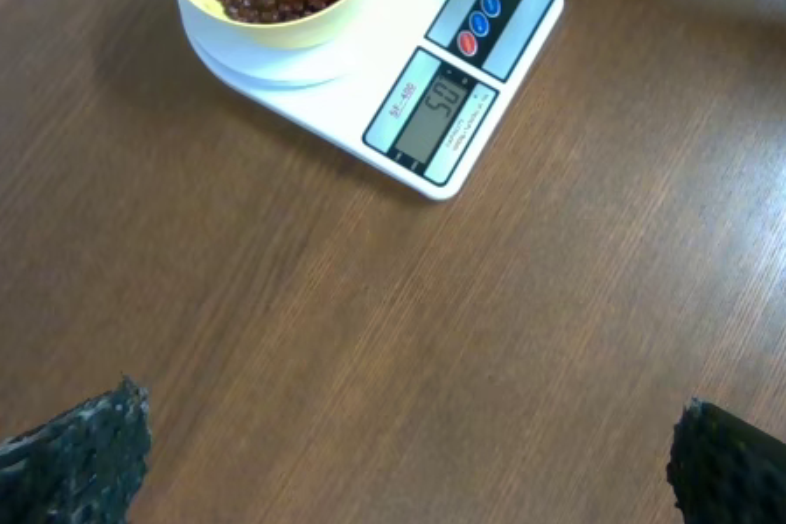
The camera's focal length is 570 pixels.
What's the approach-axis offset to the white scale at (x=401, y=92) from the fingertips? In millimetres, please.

261

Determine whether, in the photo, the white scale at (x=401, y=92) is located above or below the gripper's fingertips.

above

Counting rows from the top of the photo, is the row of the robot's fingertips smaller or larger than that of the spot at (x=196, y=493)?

smaller

